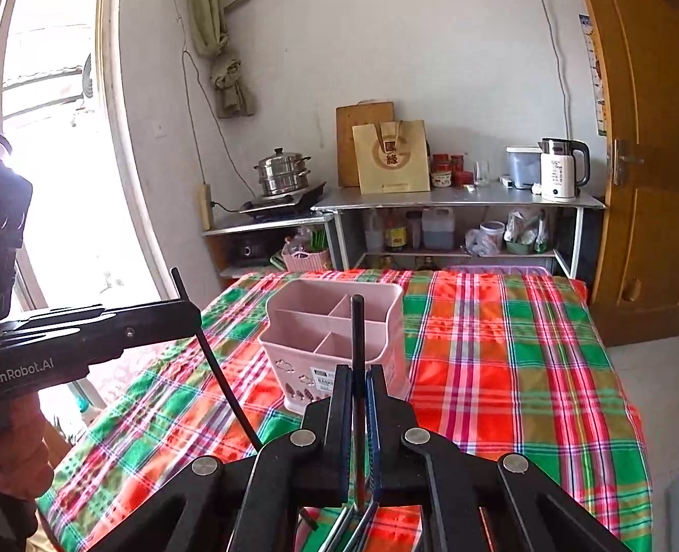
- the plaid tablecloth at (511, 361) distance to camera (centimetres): 37.1
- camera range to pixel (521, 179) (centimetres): 117.6
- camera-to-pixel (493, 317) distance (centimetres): 46.8
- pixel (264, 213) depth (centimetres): 144.1
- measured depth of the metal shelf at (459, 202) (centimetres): 108.6
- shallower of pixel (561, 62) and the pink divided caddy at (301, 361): pink divided caddy at (301, 361)
